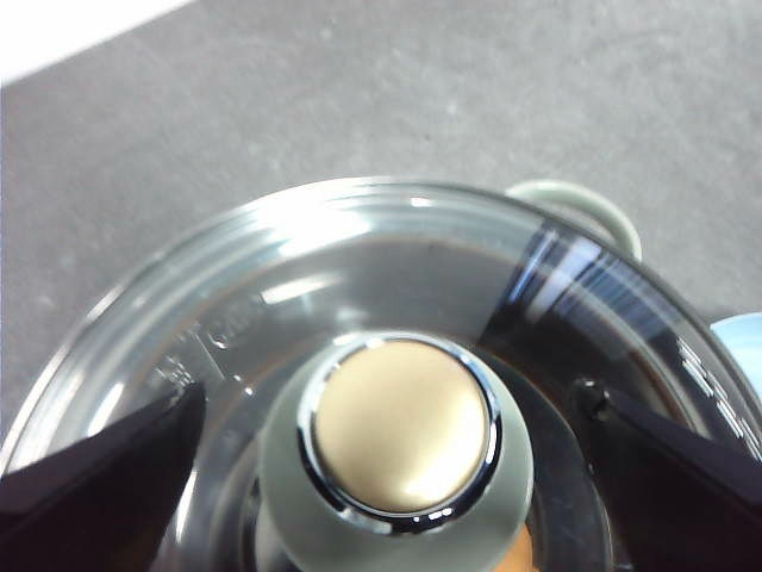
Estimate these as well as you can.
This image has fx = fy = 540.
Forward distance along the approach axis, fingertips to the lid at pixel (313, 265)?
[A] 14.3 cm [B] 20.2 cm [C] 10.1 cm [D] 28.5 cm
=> [C]
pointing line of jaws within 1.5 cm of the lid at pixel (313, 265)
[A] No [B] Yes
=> [A]
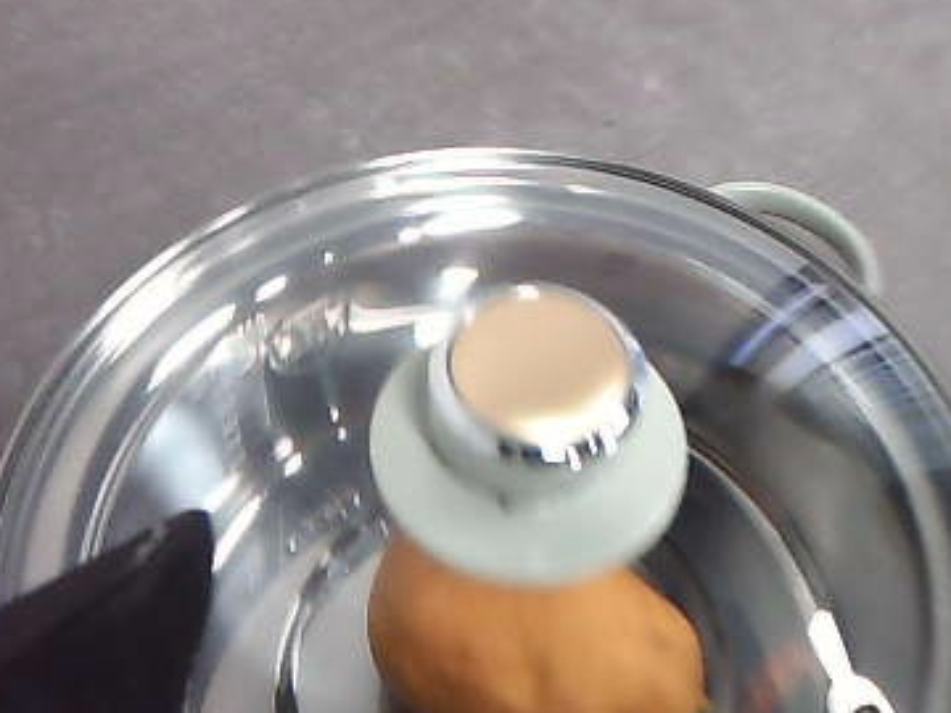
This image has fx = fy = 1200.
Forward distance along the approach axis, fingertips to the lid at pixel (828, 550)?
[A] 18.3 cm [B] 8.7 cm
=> [A]
